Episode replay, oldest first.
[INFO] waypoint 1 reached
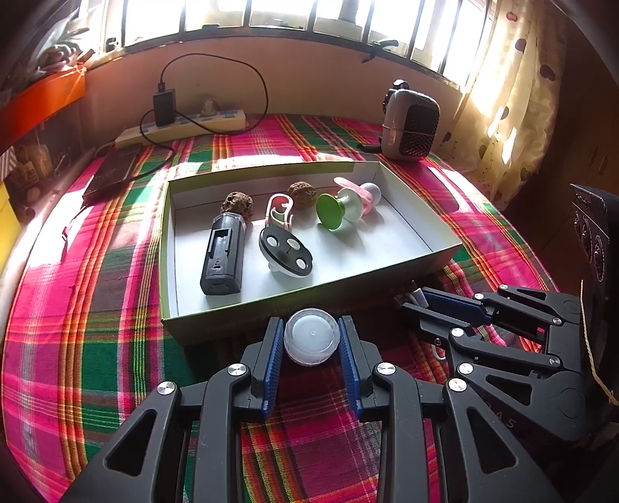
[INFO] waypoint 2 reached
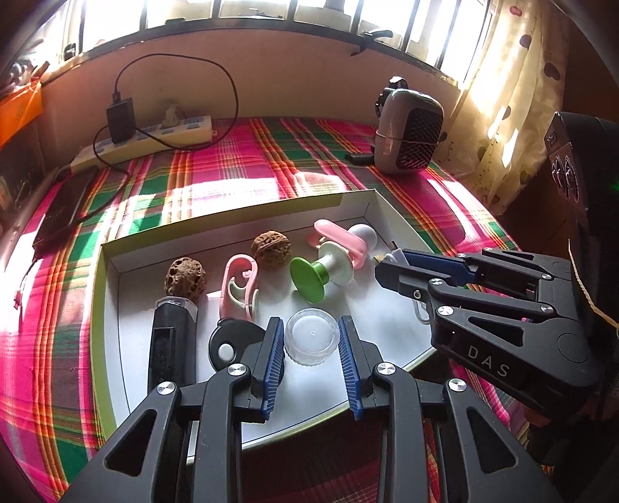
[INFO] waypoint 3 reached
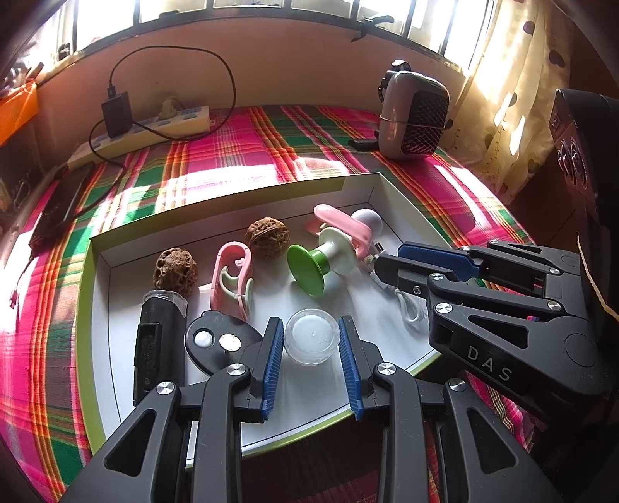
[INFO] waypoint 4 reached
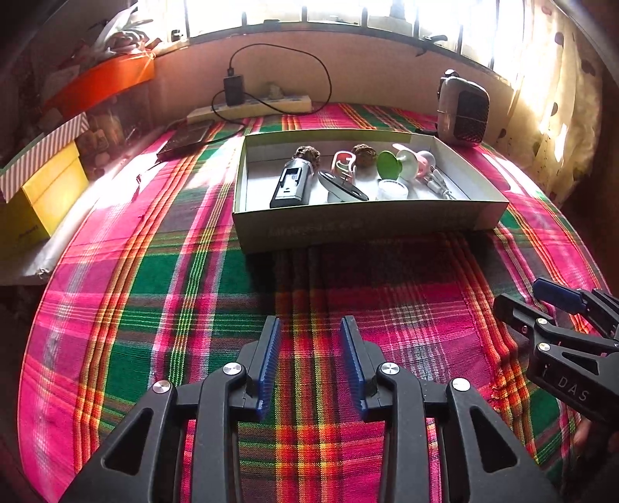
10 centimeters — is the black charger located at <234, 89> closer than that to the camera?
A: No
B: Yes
A
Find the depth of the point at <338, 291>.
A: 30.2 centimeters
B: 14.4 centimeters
B
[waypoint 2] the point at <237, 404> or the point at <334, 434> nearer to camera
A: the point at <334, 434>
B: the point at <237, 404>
B
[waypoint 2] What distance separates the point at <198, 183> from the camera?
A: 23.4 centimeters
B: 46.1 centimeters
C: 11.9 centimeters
A
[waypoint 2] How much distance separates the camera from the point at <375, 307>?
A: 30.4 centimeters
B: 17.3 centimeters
B
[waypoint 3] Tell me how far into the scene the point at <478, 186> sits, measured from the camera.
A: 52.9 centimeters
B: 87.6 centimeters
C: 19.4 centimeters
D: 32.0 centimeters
D
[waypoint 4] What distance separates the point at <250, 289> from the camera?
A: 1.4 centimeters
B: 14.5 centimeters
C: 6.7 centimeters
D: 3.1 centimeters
B
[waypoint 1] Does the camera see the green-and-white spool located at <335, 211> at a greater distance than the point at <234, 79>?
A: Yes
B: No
B
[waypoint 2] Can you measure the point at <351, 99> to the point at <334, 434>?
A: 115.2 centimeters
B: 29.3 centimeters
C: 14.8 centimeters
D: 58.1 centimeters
D
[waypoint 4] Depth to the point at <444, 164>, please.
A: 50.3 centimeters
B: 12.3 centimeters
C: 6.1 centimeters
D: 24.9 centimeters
D
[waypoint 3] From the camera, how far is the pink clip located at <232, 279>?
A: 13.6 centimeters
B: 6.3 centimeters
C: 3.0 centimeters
A
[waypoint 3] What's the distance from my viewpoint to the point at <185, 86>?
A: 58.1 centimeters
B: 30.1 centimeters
B
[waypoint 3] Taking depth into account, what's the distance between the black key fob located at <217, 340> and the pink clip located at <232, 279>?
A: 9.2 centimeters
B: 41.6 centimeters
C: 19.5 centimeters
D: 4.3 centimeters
D
